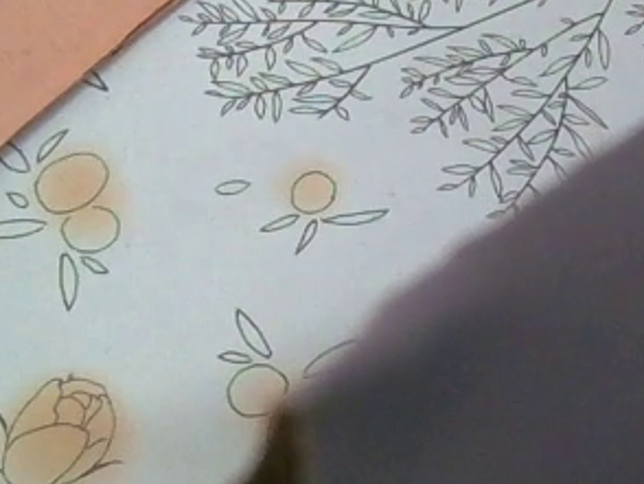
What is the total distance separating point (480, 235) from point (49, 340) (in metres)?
0.076

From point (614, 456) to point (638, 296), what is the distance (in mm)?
29

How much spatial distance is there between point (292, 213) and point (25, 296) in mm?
47

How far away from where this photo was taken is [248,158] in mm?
163

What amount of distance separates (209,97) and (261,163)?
17 mm

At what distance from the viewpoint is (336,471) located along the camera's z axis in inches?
5.75

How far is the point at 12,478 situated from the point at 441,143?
0.092 m

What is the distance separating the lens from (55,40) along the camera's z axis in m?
0.166

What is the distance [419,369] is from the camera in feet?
0.492

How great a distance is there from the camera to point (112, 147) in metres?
0.166

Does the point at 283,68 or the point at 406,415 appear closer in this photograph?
the point at 406,415

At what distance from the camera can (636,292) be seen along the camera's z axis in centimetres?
15.0

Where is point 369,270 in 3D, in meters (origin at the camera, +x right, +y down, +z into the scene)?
(0.009, 0.005, 0.155)

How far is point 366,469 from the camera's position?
0.479ft

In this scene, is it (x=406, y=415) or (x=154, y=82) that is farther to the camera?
(x=154, y=82)

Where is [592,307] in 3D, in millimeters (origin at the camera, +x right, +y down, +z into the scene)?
(49, 12, 150)

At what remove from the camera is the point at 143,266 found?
0.517 feet

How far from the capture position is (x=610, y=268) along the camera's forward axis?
0.498 feet

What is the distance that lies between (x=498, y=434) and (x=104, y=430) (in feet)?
0.215

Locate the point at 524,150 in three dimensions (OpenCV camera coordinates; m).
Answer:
(0.039, -0.018, 0.160)
